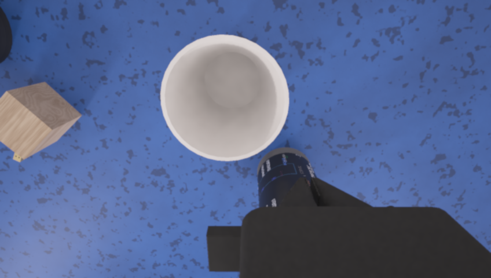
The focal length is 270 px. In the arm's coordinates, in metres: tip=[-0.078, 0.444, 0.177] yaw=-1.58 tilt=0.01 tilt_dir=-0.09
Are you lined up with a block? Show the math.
Block: pixel (34, 118)
Going straight down, the gripper lands at: (277, 107)
Error right in the image: about -0.232 m
Error up in the image: about 0.004 m
Image right, in the arm's axes = (cos(yaw), sin(yaw)) = (cos(-1.58), sin(-1.58)) = (-0.009, -1.000)
Image up, in the arm's axes = (-sin(yaw), cos(yaw)) = (1.000, -0.009)
Move = error right * image right + error up * image up = -0.232 * (-0.009, -1.000) + 0.004 * (1.000, -0.009) = (0.006, 0.232) m
Goal = tip + move = (-0.078, 0.444) + (0.006, 0.232) = (-0.072, 0.676) m
Distance to move = sqrt(0.006^2 + 0.232^2) = 0.232 m
Lined up (within 0.02 m)? 0.232 >= 0.02, so no
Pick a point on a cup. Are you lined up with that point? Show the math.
Cup: pixel (224, 97)
Going straight down, the gripper lands at: (277, 107)
Error right in the image: about -0.057 m
Error up in the image: about 0.012 m
Image right, in the arm's axes = (cos(yaw), sin(yaw)) = (cos(-1.58), sin(-1.58)) = (-0.009, -1.000)
Image up, in the arm's axes = (-sin(yaw), cos(yaw)) = (1.000, -0.009)
Move = error right * image right + error up * image up = -0.057 * (-0.009, -1.000) + 0.012 * (1.000, -0.009) = (0.013, 0.057) m
Goal = tip + move = (-0.078, 0.444) + (0.013, 0.057) = (-0.065, 0.501) m
Distance to move = sqrt(0.013^2 + 0.057^2) = 0.058 m
Lined up (within 0.02 m)? 0.058 >= 0.02, so no
